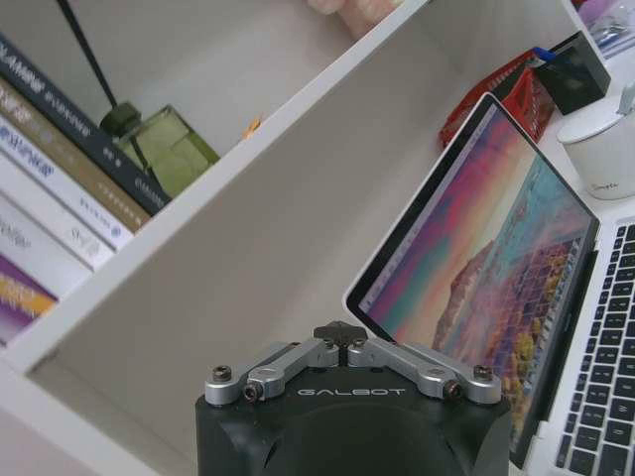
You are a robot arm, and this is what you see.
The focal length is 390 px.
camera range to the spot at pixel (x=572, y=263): 43.2 cm
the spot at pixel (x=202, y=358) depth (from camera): 48.3 cm
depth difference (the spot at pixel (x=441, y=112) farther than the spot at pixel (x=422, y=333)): 47.2 cm
